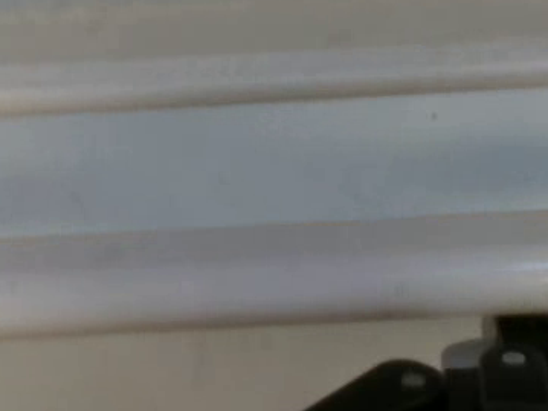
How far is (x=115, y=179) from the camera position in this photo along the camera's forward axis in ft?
1.089

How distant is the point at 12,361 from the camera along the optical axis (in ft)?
1.012

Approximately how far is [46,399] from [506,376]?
0.204m

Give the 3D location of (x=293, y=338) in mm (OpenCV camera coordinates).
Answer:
(6, 42, 297)

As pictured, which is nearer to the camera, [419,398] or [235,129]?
[419,398]

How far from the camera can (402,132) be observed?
323mm

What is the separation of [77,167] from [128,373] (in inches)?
3.12

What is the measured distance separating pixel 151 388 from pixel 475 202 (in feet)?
0.399

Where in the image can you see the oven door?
(353,263)

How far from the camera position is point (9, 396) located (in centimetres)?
30.4

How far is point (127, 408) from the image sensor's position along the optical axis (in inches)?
11.68

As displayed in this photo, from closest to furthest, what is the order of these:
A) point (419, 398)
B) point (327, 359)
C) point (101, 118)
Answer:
point (419, 398), point (327, 359), point (101, 118)

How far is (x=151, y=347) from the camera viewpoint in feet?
0.996

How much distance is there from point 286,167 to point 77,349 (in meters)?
0.091

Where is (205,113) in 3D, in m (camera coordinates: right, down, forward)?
(-0.025, -0.033, 0.338)

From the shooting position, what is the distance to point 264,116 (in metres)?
0.333

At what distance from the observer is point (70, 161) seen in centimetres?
33.8
